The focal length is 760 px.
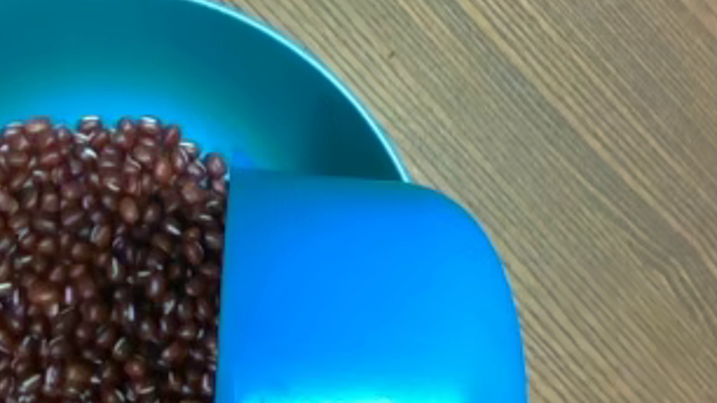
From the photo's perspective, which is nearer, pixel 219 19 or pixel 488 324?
pixel 488 324

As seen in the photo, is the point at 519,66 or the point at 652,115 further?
the point at 652,115

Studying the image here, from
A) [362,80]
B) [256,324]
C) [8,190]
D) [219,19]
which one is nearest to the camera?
[256,324]

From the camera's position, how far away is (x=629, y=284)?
1.131ft

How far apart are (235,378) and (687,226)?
304 mm

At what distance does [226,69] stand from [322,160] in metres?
0.037

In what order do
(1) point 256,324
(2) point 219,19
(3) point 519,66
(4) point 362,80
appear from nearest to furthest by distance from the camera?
(1) point 256,324 → (2) point 219,19 → (4) point 362,80 → (3) point 519,66

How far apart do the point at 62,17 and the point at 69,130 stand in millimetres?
50

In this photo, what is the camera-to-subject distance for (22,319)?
20.1 cm

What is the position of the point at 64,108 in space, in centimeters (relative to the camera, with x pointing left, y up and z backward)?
(8.8, 2.8, -21.8)

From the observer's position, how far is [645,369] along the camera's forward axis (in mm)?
344

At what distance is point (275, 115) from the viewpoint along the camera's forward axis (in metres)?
0.215

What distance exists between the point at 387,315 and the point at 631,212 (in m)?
0.264

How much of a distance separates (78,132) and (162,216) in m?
0.037

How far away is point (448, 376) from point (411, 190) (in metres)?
0.039

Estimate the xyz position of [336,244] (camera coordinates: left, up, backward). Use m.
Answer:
(0.004, -0.007, -0.116)

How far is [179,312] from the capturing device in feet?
0.701

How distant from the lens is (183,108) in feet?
0.738

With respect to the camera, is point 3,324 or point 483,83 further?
point 483,83

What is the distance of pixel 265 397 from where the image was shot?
0.100m

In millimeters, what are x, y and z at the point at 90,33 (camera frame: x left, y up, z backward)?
(69, 43, -190)

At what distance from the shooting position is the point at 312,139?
21.3cm

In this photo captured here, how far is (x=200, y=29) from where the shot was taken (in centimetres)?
19.1
